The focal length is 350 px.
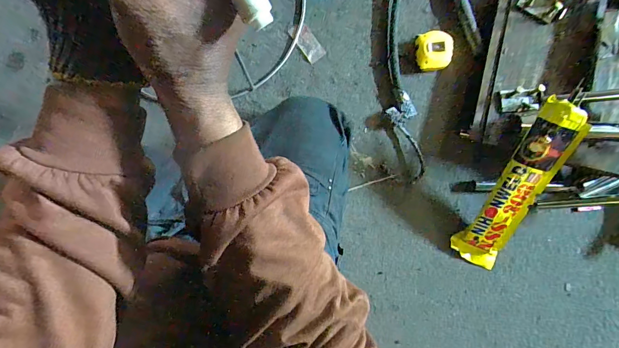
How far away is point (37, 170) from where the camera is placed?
193 mm

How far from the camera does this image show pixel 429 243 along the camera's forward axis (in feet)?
2.210

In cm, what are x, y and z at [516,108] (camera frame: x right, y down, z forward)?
(37.6, -11.8, 63.1)

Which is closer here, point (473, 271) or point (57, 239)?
point (57, 239)

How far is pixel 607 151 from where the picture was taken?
0.606 metres

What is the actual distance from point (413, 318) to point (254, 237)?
0.555 meters

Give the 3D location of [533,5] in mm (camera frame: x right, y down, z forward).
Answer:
(413, -310, 641)

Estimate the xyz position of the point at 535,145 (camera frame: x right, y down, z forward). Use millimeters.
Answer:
(357, -45, 548)

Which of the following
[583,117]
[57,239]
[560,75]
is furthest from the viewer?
[560,75]

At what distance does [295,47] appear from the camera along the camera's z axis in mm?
679

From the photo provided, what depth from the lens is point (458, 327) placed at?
0.668 metres

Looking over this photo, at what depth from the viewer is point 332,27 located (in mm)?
687

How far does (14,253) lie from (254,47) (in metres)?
0.566

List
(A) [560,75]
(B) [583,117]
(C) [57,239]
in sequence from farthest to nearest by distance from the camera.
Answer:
1. (A) [560,75]
2. (B) [583,117]
3. (C) [57,239]

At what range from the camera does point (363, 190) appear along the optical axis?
2.207 ft

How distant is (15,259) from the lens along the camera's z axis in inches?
7.83

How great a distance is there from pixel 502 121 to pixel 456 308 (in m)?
0.364

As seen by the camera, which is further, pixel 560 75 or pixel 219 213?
pixel 560 75

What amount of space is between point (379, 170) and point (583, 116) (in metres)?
0.324

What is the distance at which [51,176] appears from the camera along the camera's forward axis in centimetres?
19.5

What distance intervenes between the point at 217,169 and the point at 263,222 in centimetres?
4.5

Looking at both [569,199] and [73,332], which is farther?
[569,199]

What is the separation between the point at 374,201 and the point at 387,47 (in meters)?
0.300
